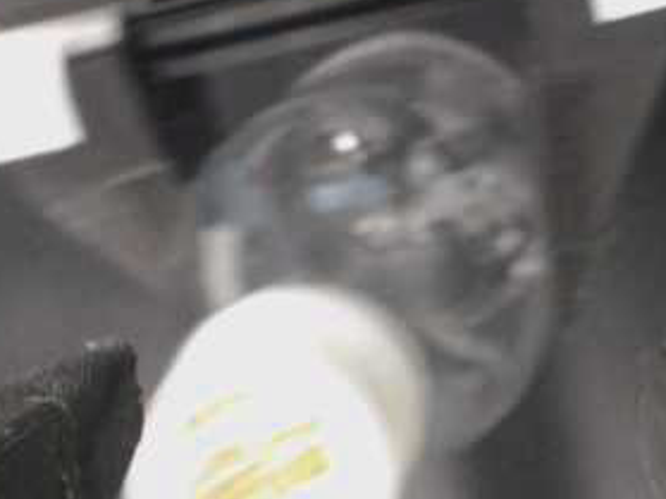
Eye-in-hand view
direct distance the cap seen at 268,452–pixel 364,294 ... 54 mm
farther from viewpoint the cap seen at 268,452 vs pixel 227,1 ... pixel 227,1
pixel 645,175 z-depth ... 367 mm
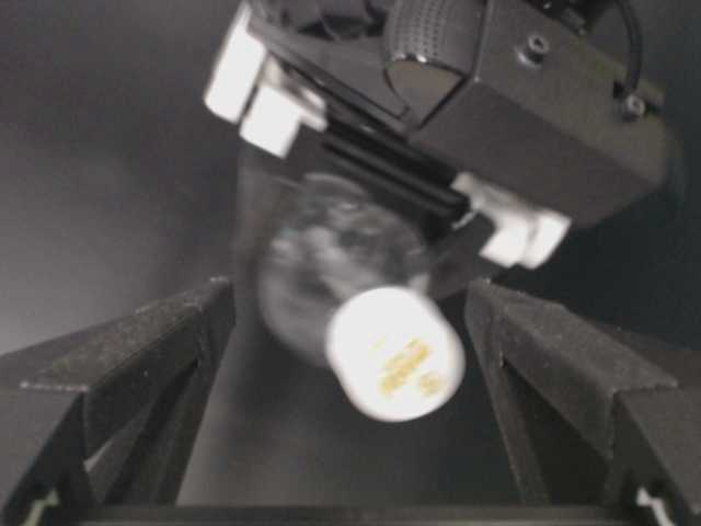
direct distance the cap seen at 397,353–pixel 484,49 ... 82 mm
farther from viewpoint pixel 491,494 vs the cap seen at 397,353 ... pixel 491,494
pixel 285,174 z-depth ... 299 mm
